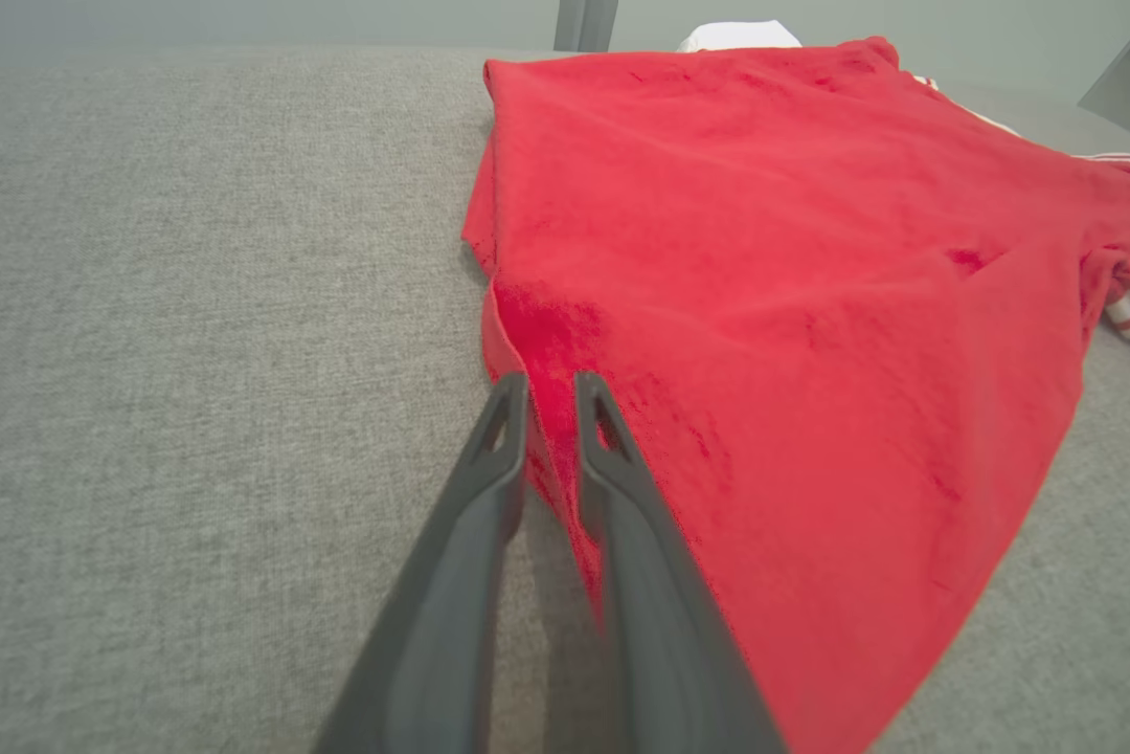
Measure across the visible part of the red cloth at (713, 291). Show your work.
Real span ≈ 19.4 cm
Edges: (488, 146), (1033, 498)
Span in the image = √((1033 - 488)² + (498 - 146)²) = 649 px
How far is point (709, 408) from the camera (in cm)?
12.9
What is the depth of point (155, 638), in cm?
9.3
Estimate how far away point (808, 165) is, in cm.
22.0
